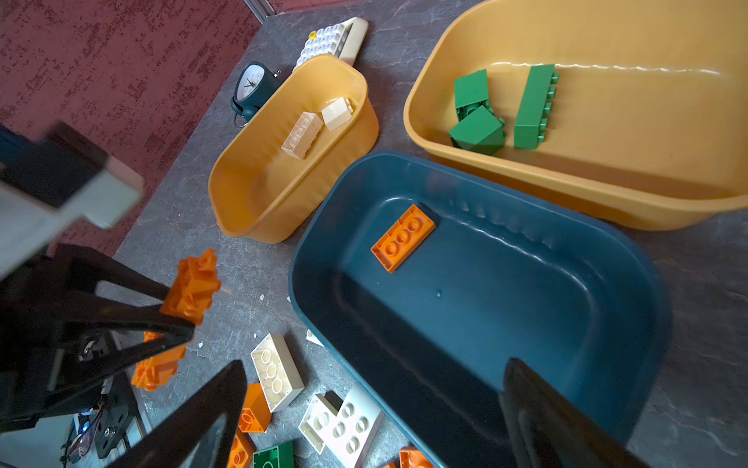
[request] vertically in the picture, does the green brick seen at (533, 112) go down or up to reach the white block seen at (279, 376)?
[reply] Down.
[request] Looking across the image horizontally, which side of the gripper fingers is the white block seen at (279, 376) on?
[reply] Left.
[request] What horizontal direction, left or right, takes the white block seen at (279, 376) to the green brick seen at (533, 112) in this picture?
[reply] Right.
[request] In this photo, would you say the green brick seen at (533, 112) is down or up from the orange brick seen at (414, 226)?
[reply] Up.
[request] Should the gripper move to the right or to the left in order to pull away from the orange brick seen at (414, 226)?
[reply] Left.
